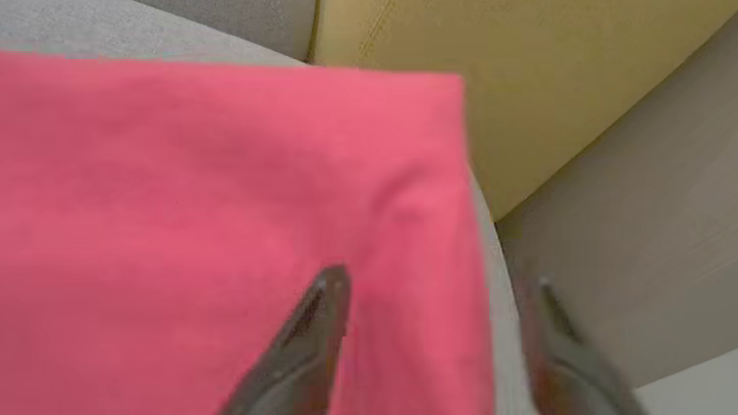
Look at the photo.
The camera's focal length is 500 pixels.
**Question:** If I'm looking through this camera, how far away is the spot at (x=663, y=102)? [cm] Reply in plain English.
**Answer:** Depth: 50.0 cm.

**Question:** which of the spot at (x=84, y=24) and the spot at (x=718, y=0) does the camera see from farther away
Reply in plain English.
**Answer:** The spot at (x=718, y=0) is the farther one.

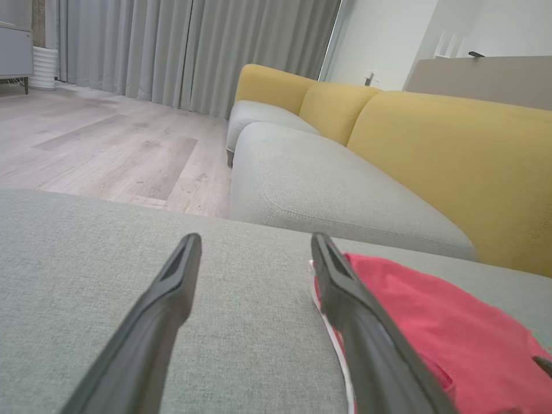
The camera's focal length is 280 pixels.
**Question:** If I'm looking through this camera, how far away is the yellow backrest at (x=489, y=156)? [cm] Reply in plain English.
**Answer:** Depth: 77.9 cm.

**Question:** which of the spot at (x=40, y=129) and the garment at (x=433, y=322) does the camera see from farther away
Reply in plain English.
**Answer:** The spot at (x=40, y=129) is the farther one.

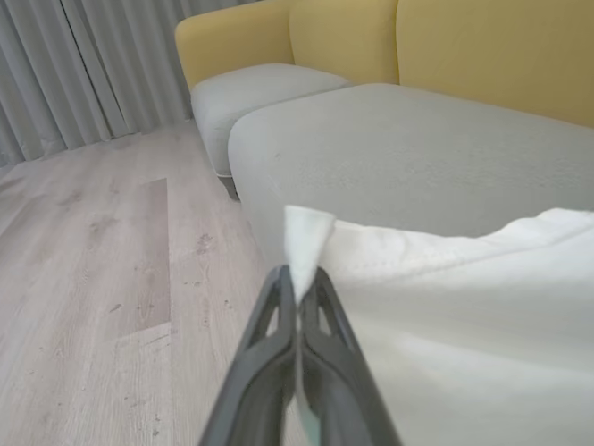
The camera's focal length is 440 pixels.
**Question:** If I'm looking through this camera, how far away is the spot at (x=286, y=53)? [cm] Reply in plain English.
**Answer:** Depth: 247.7 cm.

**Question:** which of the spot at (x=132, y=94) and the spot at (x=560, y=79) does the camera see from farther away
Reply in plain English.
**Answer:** The spot at (x=132, y=94) is the farther one.

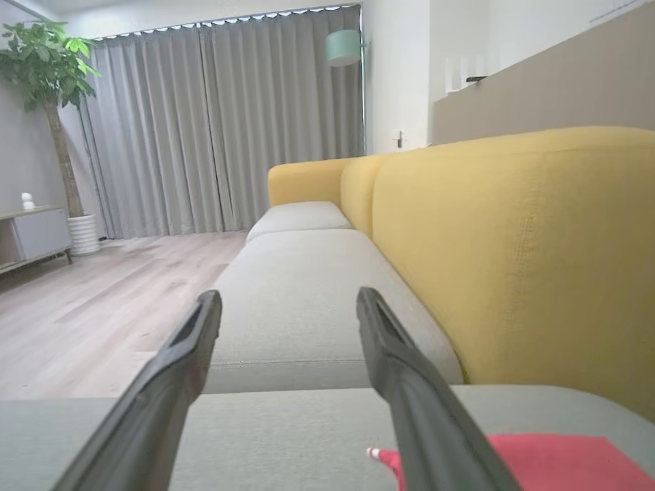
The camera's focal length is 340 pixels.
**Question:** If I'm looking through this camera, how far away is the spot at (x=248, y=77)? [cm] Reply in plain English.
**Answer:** Depth: 335.3 cm.

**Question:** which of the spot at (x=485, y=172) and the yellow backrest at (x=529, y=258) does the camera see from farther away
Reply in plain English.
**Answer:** The spot at (x=485, y=172) is the farther one.

